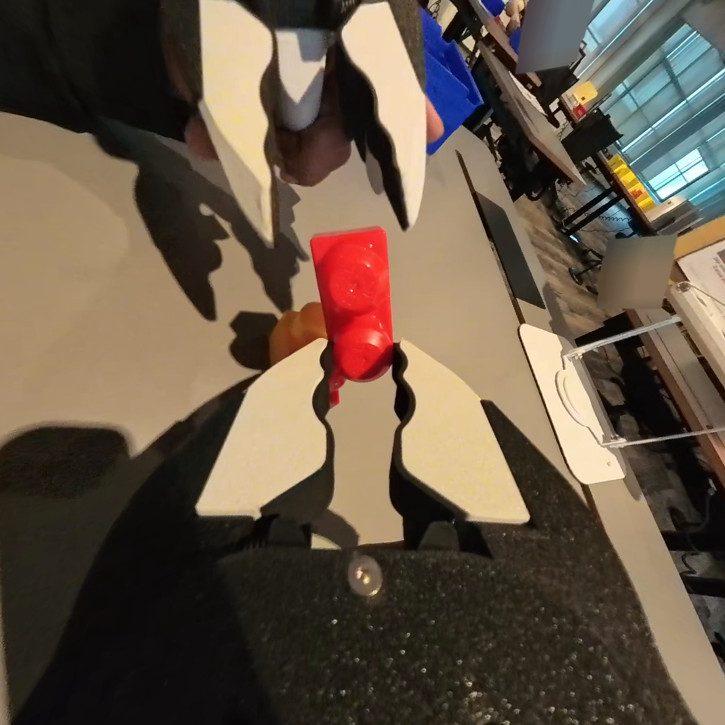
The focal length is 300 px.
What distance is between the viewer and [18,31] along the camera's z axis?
177 mm

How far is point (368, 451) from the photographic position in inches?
9.06

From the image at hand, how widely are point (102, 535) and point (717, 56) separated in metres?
8.40

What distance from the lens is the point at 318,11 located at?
134 mm

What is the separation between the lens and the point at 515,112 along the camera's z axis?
2.02m

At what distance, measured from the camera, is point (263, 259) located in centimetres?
25.0

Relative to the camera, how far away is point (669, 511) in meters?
2.39

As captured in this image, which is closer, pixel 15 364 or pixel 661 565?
pixel 15 364

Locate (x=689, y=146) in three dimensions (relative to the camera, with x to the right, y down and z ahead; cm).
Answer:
(526.8, -347.8, 490.3)

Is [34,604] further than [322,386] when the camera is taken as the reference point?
Yes

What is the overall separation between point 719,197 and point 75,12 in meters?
7.63

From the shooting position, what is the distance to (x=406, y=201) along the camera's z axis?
0.13 m

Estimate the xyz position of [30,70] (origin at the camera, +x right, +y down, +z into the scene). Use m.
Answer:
(-0.208, -0.183, 0.191)

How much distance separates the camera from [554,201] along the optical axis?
458.9cm

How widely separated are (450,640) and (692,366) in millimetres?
2234

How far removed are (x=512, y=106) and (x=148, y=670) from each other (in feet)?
9.37

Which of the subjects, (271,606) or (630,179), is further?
(630,179)
